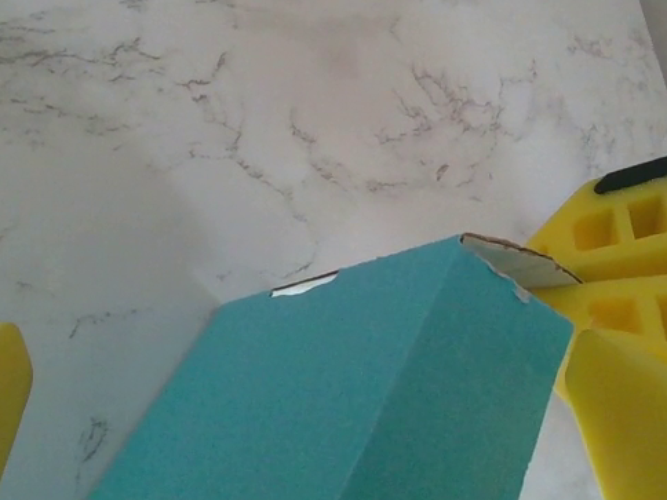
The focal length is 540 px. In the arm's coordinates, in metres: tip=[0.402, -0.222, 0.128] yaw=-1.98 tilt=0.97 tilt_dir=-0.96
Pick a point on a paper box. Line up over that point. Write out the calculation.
Paper box: pixel (382, 393)
Going straight down, the gripper lands at: (95, 341)
Gap right in the image ≈ 0.009 m
Gap up in the image ≈ -0.006 m
Image right, in the arm's axes = (cos(yaw), sin(yaw)) = (cos(-1.98), sin(-1.98)) = (-0.398, -0.917)
Image up, in the arm's axes = (-sin(yaw), cos(yaw)) = (0.917, -0.398)
Move = gap right × image right + gap up × image up = 0.009 × (-0.398, -0.917) + (-0.006) × (0.917, -0.398) = (-0.009, -0.006) m
New position = tip + move = (0.402, -0.222) + (-0.009, -0.006) = (0.393, -0.228) m
Length of the move = √((-0.009)² + (-0.006)²) = 0.011 m
Lined up already (within 0.02 m)? 0.011 < 0.02, so yes
